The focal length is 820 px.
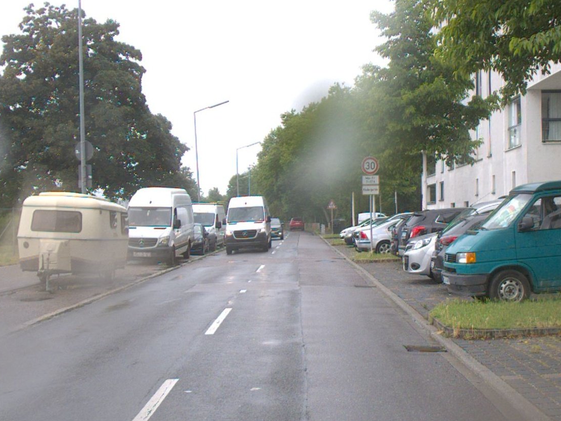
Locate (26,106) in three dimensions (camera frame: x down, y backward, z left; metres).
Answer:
(-7.96, -67.03, 20.37)

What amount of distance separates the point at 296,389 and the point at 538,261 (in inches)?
266

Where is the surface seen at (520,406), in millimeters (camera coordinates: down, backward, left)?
(1570, -6808, -2018)

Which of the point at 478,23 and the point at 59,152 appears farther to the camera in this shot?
the point at 59,152

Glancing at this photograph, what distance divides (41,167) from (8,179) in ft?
15.5

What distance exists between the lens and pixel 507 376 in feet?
24.8

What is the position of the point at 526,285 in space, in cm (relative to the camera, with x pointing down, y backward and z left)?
(113, -1271, -386)

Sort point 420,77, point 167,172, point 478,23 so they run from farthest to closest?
point 167,172
point 420,77
point 478,23

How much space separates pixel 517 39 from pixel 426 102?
16.1 m

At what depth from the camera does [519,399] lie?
22.0 ft

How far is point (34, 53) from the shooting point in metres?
63.2

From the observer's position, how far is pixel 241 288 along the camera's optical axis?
17.6m

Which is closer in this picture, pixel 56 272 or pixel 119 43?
pixel 56 272

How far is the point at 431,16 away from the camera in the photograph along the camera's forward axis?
12776mm

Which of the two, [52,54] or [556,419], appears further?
[52,54]

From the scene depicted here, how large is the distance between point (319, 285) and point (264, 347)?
330 inches

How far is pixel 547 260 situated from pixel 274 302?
15.4 ft

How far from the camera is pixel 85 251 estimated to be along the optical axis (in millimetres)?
19548

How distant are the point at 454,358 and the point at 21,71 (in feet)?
206

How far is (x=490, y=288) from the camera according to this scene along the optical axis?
509 inches

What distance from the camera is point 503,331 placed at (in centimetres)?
1009

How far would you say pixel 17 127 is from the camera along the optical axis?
6195cm

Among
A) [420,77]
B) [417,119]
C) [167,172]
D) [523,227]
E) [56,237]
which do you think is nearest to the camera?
[523,227]
